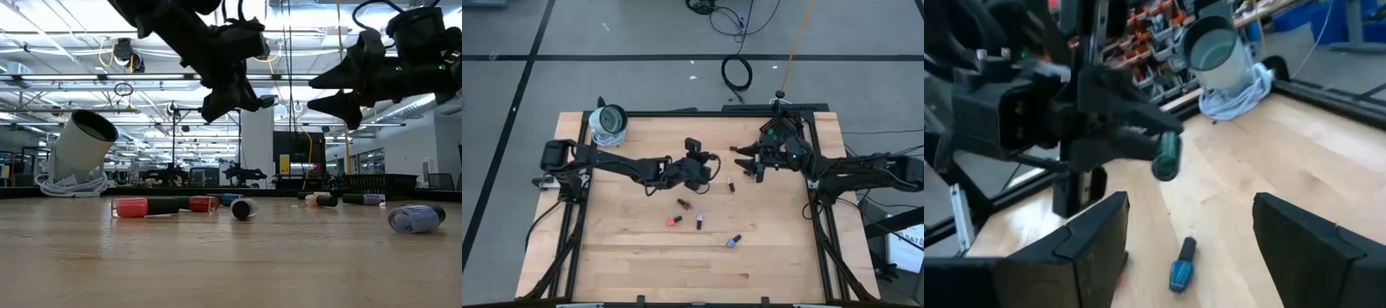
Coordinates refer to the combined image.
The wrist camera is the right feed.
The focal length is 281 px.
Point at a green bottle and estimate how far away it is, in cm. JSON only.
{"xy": [1164, 156], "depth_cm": 16.6}
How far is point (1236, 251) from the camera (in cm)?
30.3
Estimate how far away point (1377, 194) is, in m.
0.288
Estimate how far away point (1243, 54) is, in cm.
52.2
